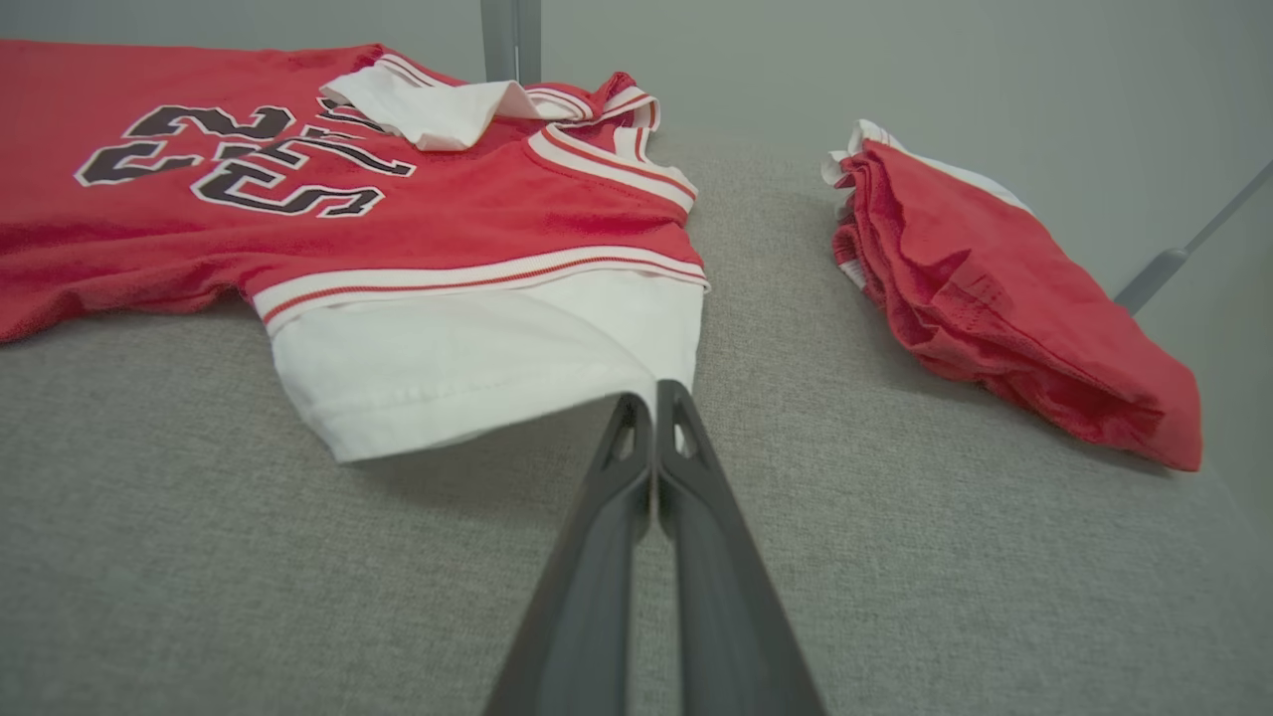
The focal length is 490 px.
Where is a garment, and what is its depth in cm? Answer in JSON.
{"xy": [1005, 319], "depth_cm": 17.8}
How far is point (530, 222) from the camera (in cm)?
21.0
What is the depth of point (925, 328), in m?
0.193
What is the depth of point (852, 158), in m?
0.263
